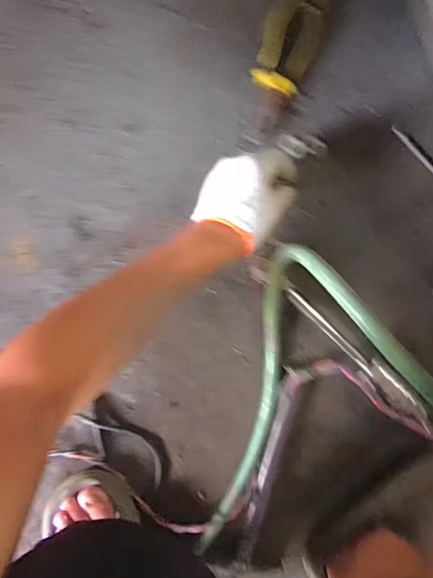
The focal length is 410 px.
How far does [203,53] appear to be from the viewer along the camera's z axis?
523 millimetres

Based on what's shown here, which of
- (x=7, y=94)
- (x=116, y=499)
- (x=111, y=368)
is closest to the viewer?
(x=111, y=368)

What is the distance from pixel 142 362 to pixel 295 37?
1.511 ft

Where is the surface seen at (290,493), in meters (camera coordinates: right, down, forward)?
(0.105, 0.287, 0.585)

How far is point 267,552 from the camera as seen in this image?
59.1cm

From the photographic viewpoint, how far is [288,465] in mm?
583

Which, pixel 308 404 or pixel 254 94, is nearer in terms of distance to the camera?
pixel 254 94

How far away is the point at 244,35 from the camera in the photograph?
1.702 feet

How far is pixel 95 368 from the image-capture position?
0.34 m

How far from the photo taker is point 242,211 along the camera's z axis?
408 mm

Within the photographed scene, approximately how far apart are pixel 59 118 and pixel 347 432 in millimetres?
565

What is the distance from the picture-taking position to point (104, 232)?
52.6 centimetres

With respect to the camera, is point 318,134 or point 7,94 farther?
point 318,134

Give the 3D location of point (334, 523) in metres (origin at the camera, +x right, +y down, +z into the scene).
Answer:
(0.168, 0.333, 0.590)

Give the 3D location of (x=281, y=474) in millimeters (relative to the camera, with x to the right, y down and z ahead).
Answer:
(91, 259, 580)

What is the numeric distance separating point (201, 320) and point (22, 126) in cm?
32.5

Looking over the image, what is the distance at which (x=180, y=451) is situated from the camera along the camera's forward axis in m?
0.57

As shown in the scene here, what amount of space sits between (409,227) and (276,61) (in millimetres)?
292

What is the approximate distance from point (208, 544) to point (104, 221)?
455mm

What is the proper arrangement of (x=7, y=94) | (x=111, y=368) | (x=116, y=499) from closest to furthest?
(x=111, y=368) < (x=7, y=94) < (x=116, y=499)

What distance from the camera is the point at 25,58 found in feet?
1.57

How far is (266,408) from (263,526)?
0.561 ft
